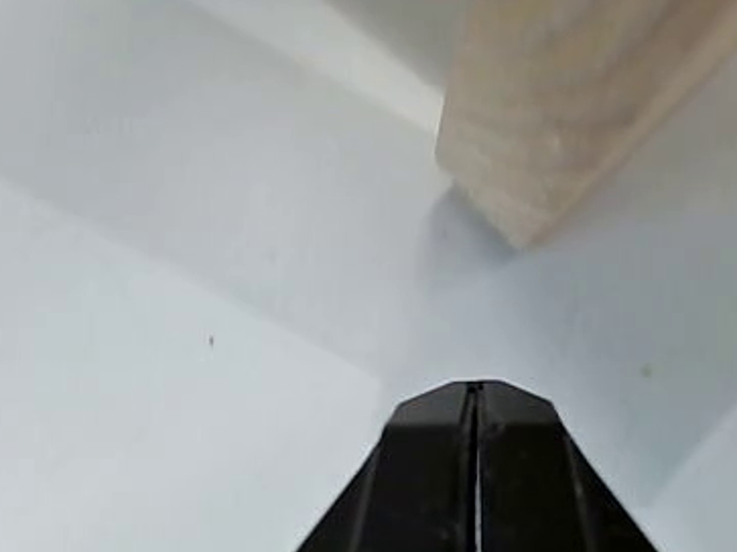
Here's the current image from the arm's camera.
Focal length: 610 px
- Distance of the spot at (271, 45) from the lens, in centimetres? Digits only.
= 13.5
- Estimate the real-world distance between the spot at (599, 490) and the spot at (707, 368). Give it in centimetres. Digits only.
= 5.6
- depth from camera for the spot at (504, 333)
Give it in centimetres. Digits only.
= 11.1
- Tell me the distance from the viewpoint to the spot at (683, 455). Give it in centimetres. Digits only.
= 9.9
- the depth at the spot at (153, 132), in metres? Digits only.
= 0.131
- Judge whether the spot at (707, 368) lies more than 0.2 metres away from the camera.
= Nope.
